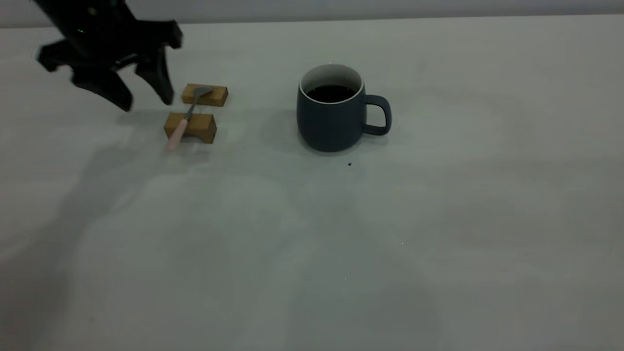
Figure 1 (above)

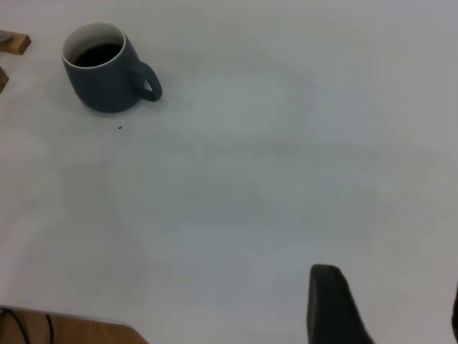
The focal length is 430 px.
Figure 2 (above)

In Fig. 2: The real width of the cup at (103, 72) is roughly 83 millimeters.
